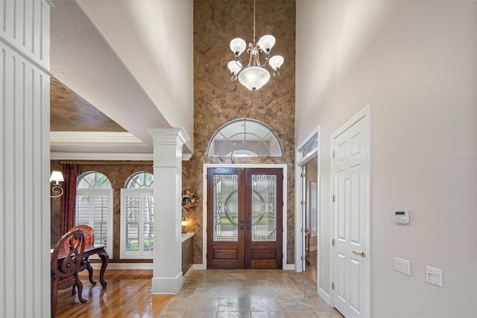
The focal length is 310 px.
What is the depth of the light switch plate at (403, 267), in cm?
239.5
